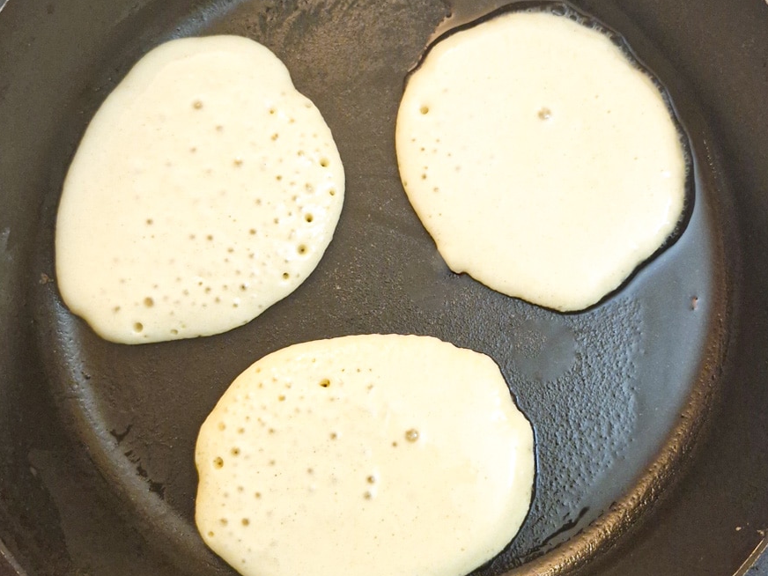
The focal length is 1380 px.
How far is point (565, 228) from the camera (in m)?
0.426
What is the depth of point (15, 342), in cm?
42.0
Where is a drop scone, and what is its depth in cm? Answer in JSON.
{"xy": [363, 468], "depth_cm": 41.6}
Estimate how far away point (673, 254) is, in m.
0.432
